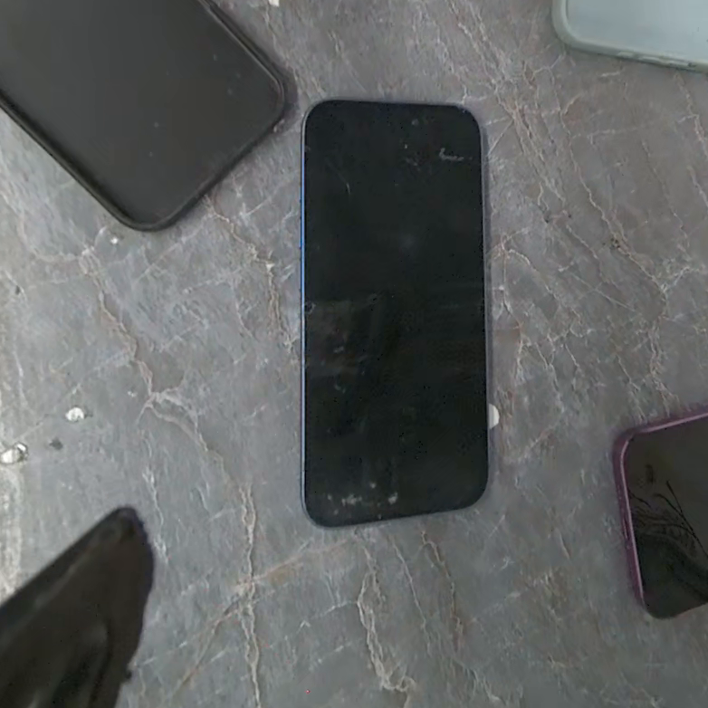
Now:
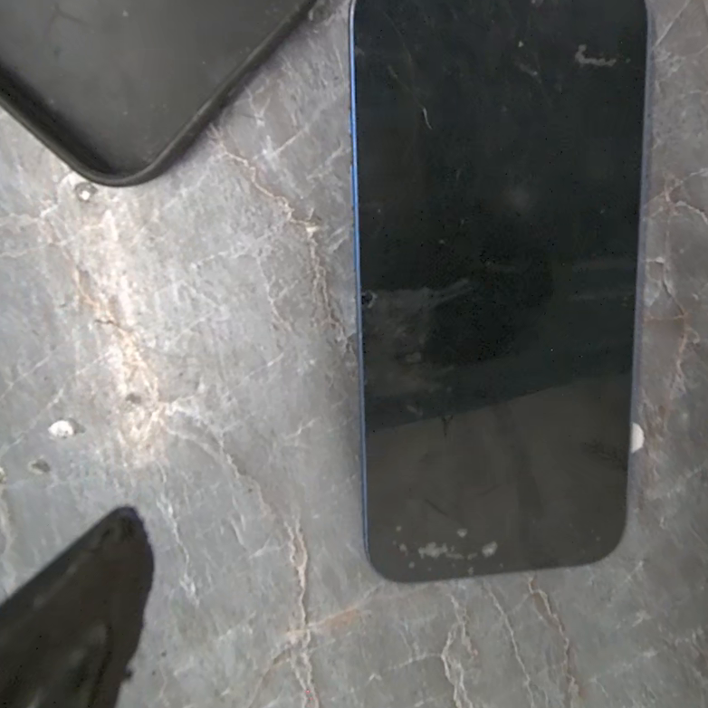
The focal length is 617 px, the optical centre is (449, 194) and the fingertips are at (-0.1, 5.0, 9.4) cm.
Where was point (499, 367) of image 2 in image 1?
[397, 357]
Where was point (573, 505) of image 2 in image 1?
[451, 463]
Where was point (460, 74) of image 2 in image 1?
[369, 164]
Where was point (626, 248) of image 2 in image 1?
[477, 277]
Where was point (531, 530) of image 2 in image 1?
[423, 484]
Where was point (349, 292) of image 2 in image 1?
[294, 309]
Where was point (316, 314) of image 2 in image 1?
[270, 325]
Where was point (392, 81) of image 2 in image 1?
[327, 167]
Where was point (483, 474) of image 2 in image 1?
[388, 440]
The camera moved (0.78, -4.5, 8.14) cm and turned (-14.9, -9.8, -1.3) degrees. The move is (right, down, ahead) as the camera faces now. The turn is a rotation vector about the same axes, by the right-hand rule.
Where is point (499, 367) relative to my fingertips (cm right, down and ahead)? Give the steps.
Same point in image 1: (397, 357)
Lens distortion: small
Corrected for the turn = (397, 357) rotated by (14.9, 9.8, 1.3) degrees = (502, 193)
Shift in y = 193 - 367 = -174 px
Pixels from centre = 193 - 194 = -1 px
Depth = (focal length * move down - pixels from centre * move ahead) / shift = (617 * (-4.5) - (-1) * 8.14) / (-174) = (-2776.5 - (-8.14)) / (-174) = -2768.36 / (-174) = 15.9 cm
Right of the camera: about 1.3 cm
Down from the camera: about 4.2 cm
From the fingertips = (right, down, depth) - fingertips = (1.3, 4.2, 15.9) - (-0.1, 5.0, 9.4) = (1.4, -0.8, 6.5) cm
Is that point where the fingertips would close? no
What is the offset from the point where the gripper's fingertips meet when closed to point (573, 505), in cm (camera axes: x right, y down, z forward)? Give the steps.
Same point in image 1: (451, 463)
Lens distortion: small
Corrected for the turn = (451, 463) rotated by (14.9, 9.8, 1.3) degrees = (550, 291)
Shift in y = 291 - 505 = -214 px
Pixels from centre = 291 - 194 = 97 px
Depth = (focal length * move down - pixels from centre * move ahead) / shift = (617 * (-4.5) - 97 * 8.14) / (-214) = (-2776.5 - 789.58) / (-214) = -3566.08 / (-214) = 16.7 cm
Right of the camera: about 3.4 cm
Down from the camera: about 7.9 cm
From the fingertips = (right, down, depth) - fingertips = (3.4, 7.9, 16.7) - (-0.1, 5.0, 9.4) = (3.5, 2.9, 7.3) cm
Is that point where the fingertips would close? no
